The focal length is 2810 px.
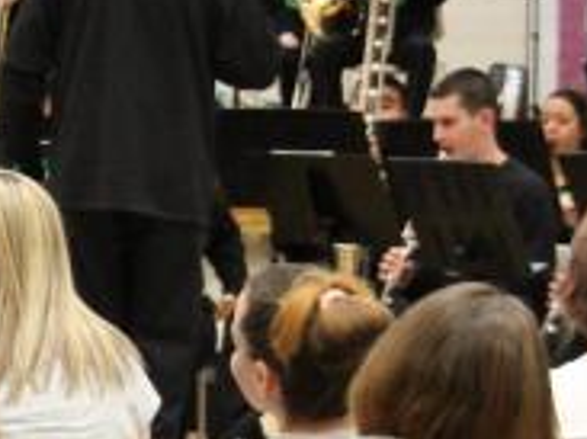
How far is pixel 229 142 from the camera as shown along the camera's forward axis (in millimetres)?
8573

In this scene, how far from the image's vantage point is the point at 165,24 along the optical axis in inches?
272

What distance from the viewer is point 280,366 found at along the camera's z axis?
3.62 metres

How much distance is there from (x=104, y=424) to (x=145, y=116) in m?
2.10

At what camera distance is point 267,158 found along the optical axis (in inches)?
327

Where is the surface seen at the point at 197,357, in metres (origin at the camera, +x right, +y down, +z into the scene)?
(-0.26, 0.37, 7.47)

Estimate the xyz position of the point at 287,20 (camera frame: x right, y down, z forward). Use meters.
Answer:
(-0.03, -0.80, 11.30)

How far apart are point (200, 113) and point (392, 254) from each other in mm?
989

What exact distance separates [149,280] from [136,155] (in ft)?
1.06

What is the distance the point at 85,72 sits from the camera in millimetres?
6934

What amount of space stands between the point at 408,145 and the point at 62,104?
2076mm

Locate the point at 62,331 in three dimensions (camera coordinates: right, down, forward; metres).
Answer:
(-0.41, 0.20, 5.00)

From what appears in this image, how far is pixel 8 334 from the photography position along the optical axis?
500cm

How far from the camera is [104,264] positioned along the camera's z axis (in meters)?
6.98

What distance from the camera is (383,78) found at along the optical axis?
11.0m

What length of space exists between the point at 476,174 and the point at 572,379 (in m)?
2.96

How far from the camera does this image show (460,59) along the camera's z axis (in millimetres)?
14067
